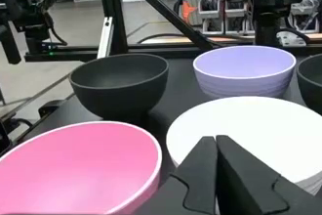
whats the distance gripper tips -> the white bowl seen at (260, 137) Approx. 22.9cm
